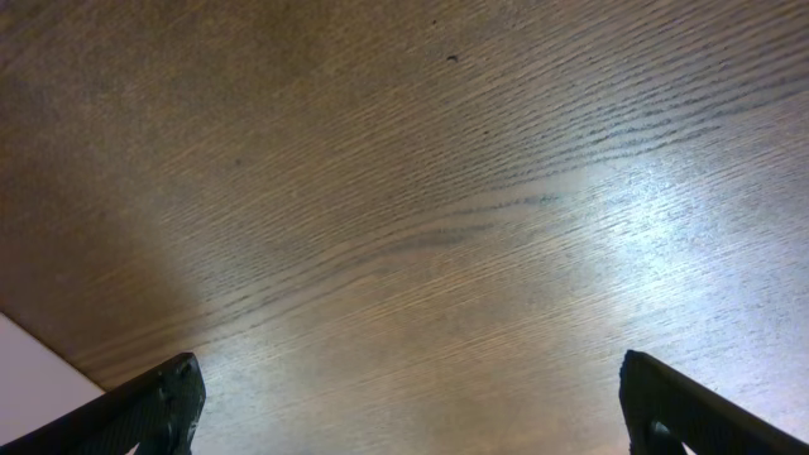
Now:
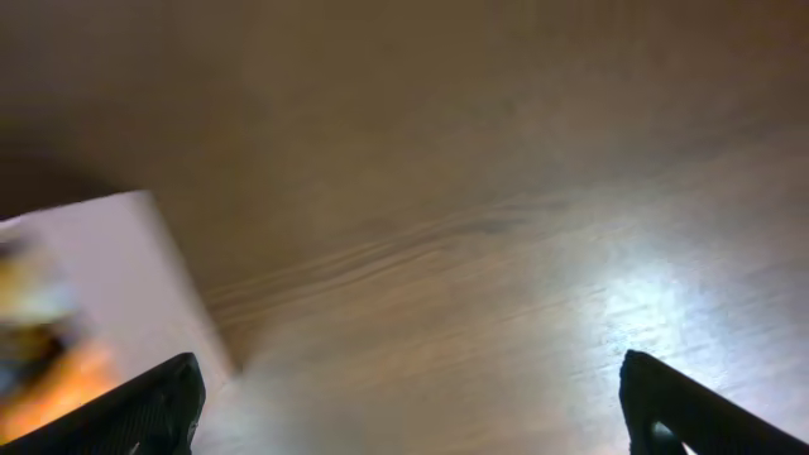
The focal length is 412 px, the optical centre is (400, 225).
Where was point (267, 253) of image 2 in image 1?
[138, 302]
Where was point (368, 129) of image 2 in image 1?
[226, 121]
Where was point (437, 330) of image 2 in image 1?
[389, 363]
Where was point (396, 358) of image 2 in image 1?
[343, 395]
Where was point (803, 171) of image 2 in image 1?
out of view
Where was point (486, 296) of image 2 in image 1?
[446, 322]
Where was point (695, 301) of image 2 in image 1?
[727, 302]
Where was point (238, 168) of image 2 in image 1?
[48, 200]
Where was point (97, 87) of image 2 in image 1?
out of view
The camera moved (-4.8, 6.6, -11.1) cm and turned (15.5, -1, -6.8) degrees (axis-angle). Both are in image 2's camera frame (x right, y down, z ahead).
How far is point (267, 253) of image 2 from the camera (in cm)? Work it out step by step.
In image 1: (138, 302)
Lens distortion: small
Without the rotation = (138, 302) rotated by (-15.5, 1, 6.8) degrees = (113, 390)
Disparity in x = 113 - 267 = -154 px
Pixels from centre = 113 - 400 = -287 px
Depth = (focal length * move right - pixels from centre * move ahead) / disparity = (412 * (-4.8) - (-287) * (-11.1)) / (-154) = (-1977.6 - 3185.7) / (-154) = -5163.3 / (-154) = 33.5 cm
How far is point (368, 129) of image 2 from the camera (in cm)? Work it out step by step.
In image 1: (226, 121)
Lens distortion: small
Without the rotation = (226, 121) rotated by (-15.5, 1, 6.8) degrees = (247, 216)
Disparity in x = 247 - 368 = -121 px
Pixels from centre = 247 - 400 = -153 px
Depth = (focal length * move right - pixels from centre * move ahead) / disparity = (412 * (-4.8) - (-153) * (-11.1)) / (-121) = (-1977.6 - 1698.3) / (-121) = -3675.9 / (-121) = 30.4 cm
